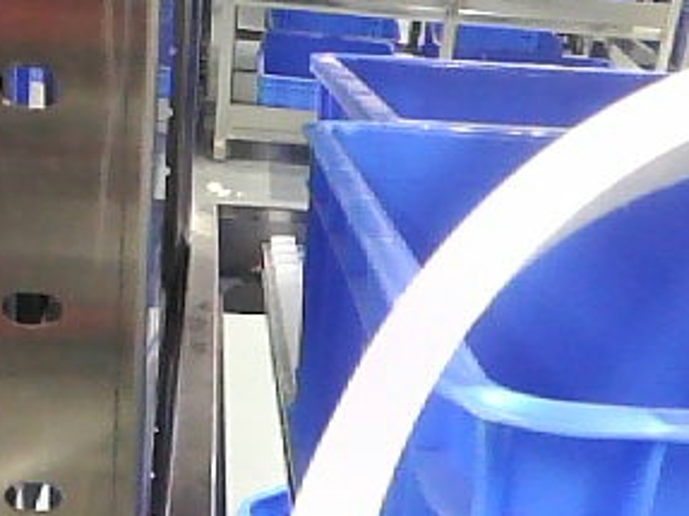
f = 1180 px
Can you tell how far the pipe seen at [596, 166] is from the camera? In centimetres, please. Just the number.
11.0
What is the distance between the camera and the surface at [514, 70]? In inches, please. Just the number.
41.1
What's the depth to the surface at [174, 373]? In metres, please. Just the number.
0.654
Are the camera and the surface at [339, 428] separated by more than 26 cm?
no
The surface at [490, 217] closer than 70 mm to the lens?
no
